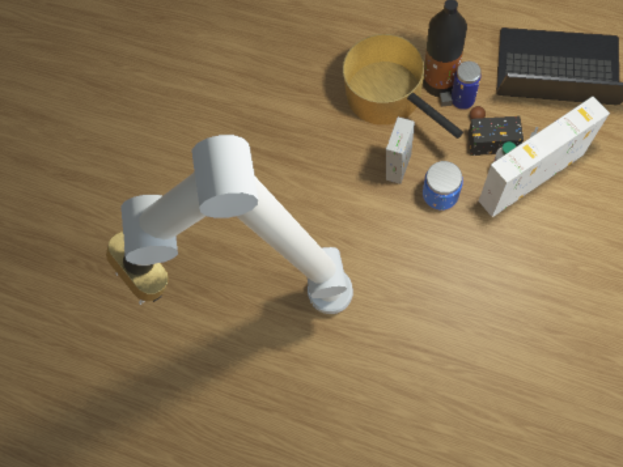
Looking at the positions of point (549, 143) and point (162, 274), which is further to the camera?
point (549, 143)

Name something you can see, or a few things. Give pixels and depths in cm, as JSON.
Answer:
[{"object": "jar", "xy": [443, 185], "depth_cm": 147.4}, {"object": "box", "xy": [542, 156], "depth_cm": 136.3}, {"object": "laptop", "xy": [562, 62], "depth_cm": 165.0}]

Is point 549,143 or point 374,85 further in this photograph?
point 374,85

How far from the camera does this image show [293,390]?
1.458 metres

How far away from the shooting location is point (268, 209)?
0.960 m

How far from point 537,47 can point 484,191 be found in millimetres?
472

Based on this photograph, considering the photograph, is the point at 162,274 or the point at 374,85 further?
the point at 374,85

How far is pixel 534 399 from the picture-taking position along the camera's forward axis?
55.00 inches

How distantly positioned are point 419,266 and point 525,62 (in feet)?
2.033

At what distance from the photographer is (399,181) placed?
1581 mm

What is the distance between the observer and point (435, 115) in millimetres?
1505

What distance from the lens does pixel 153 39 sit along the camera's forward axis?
182.2cm

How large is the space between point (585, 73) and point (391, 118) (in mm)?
513

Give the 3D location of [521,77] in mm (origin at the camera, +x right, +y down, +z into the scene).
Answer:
(479, -355, 1456)

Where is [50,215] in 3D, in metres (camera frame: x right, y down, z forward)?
(-0.661, -0.048, 1.669)

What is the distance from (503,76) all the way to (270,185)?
663 mm

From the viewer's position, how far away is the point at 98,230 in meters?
1.640

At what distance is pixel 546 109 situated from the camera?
1624 millimetres
